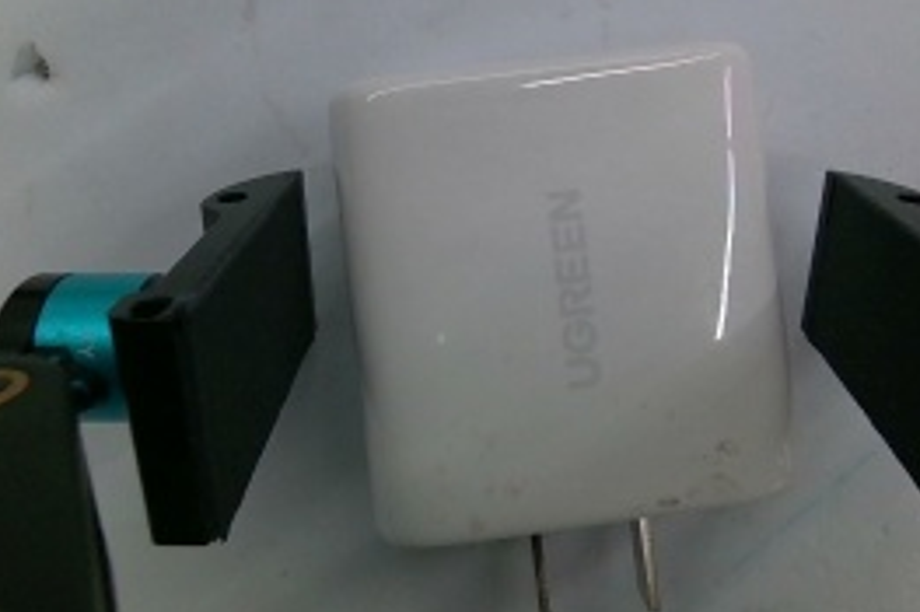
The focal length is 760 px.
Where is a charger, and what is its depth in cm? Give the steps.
Location: (550, 187)
Edge pixels: (539, 66), (589, 522)
Span in the image = sqrt((589 - 539)^2 + (522 - 66)^2) = 459 px
Actual span ≈ 4.6 cm
Depth = focal length * actual span / span in the image = 760 * 4.6 / 459 = 7.6 cm
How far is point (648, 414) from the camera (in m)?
0.077
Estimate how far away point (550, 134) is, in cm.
7.7
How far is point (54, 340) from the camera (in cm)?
7.2
